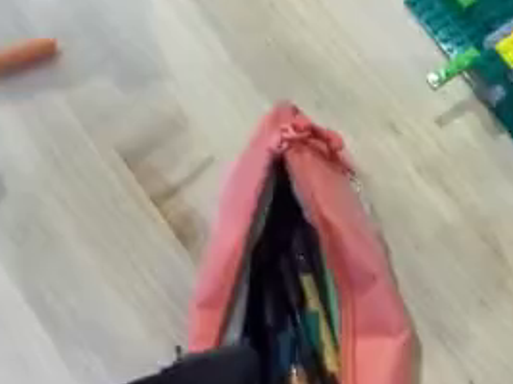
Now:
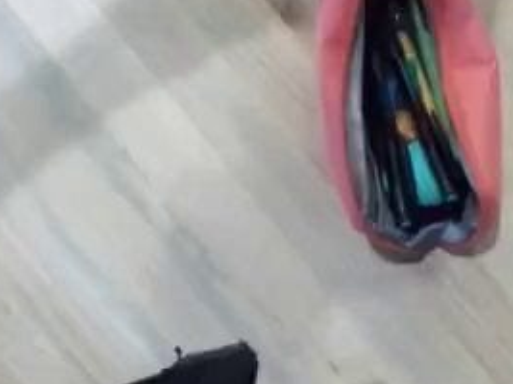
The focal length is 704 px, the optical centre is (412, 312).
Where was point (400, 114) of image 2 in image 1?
[293, 370]
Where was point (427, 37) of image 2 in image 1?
[333, 287]
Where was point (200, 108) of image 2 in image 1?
[69, 332]
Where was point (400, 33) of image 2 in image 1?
[303, 276]
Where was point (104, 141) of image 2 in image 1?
out of view
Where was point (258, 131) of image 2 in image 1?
[134, 364]
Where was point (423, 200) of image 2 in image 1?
out of view
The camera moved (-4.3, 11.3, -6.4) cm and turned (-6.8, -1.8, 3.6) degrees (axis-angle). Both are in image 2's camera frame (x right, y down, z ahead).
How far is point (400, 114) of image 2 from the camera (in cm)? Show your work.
In image 1: (293, 370)
Lens distortion: small
Without the rotation = (293, 370) rotated by (6.8, 1.8, -3.6) degrees = (317, 293)
Disparity in y = 293 - 114 = 179 px
Pixels from centre = 293 - 312 = -19 px
Depth = (focal length * move down - pixels from centre * move ahead) / disparity = (704 * 11.3 - (-19) * (-6.4)) / 179 = (7955.2 - 121.6) / 179 = 7833.6 / 179 = 43.8 cm
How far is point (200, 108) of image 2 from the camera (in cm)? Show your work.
In image 1: (69, 332)
Lens distortion: small
Without the rotation = (69, 332) rotated by (6.8, 1.8, -3.6) degrees = (95, 269)
Disparity in y = 269 - 108 = 161 px
Pixels from centre = 269 - 312 = -43 px
Depth = (focal length * move down - pixels from centre * move ahead) / disparity = (704 * 11.3 - (-43) * (-6.4)) / 161 = (7955.2 - 275.2) / 161 = 7680 / 161 = 47.7 cm
